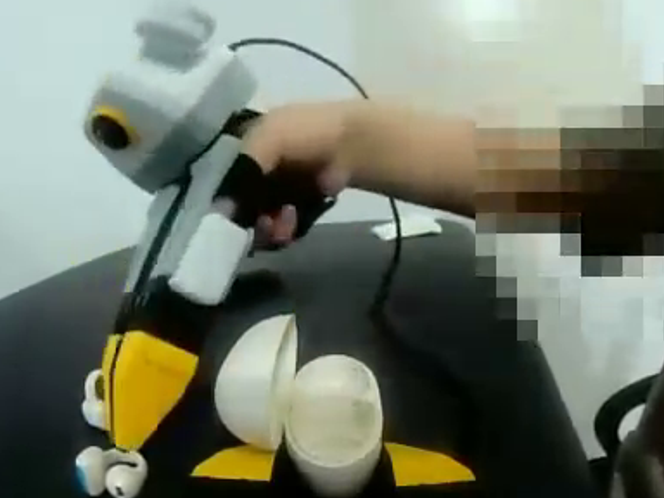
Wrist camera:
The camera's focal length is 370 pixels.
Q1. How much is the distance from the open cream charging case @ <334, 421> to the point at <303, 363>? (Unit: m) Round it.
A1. About 0.10 m apart.

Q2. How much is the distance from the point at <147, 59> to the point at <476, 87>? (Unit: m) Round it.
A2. About 0.63 m apart.

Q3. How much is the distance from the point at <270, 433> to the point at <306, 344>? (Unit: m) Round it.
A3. About 0.13 m apart.

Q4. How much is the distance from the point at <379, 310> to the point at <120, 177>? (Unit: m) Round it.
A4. About 0.67 m apart.

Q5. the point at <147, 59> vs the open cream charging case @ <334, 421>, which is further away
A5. The point at <147, 59> is the farther one.

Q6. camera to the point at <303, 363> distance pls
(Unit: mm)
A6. Roughly 192 mm.

